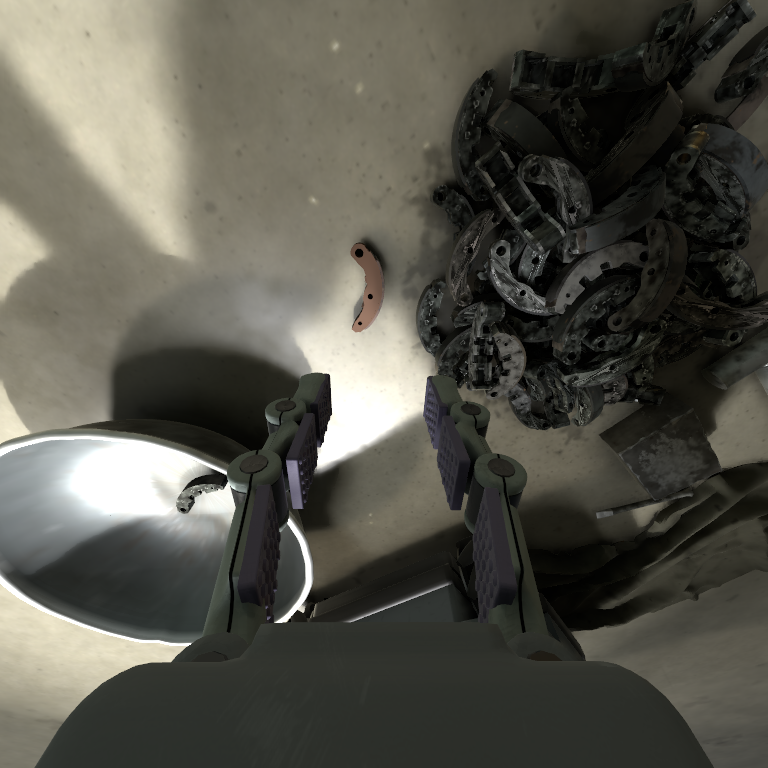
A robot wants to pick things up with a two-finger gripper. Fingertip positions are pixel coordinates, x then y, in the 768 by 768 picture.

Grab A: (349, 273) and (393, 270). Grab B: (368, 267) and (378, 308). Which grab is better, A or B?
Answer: A

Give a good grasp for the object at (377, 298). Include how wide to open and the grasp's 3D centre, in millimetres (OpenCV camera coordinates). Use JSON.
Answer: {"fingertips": [[353, 288], [394, 288]], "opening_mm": 41, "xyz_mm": [-10, -97, 323]}

